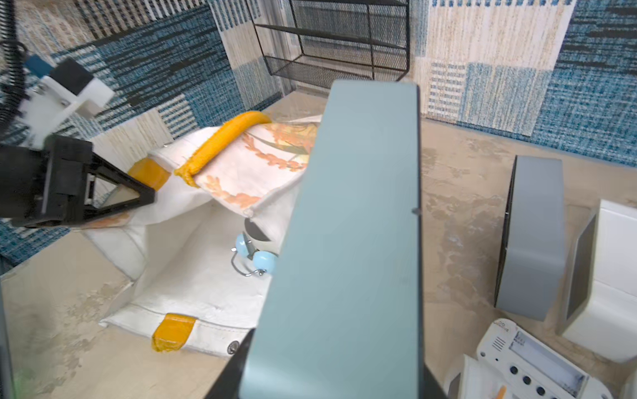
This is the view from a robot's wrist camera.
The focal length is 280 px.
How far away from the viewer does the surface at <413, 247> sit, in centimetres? 9
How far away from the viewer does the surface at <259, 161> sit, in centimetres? 25
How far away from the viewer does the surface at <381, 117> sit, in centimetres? 12
